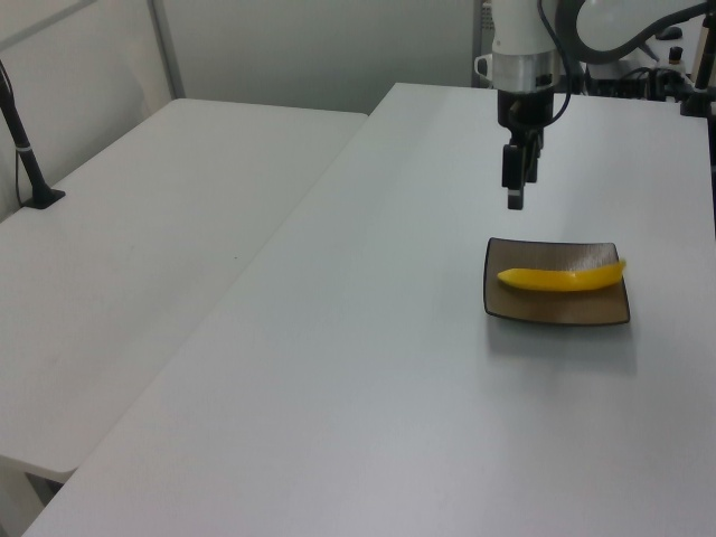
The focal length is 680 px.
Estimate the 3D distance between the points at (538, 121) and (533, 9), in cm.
14.9
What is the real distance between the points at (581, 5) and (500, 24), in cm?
13.5
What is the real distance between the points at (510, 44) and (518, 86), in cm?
5.5
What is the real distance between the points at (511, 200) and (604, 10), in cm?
29.7
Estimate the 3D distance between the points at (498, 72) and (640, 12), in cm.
20.3
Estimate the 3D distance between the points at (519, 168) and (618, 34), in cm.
22.1
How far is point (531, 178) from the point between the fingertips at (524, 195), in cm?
4.4
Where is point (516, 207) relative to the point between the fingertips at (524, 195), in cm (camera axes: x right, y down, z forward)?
-2.2, 2.2, -4.6
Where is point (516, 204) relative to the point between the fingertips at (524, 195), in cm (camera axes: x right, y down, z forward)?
-2.3, 1.8, -4.8
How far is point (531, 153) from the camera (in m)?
0.951
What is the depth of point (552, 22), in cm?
85.9
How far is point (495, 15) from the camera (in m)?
0.873
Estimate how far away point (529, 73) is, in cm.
88.1
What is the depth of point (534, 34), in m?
0.858
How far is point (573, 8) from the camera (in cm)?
76.0
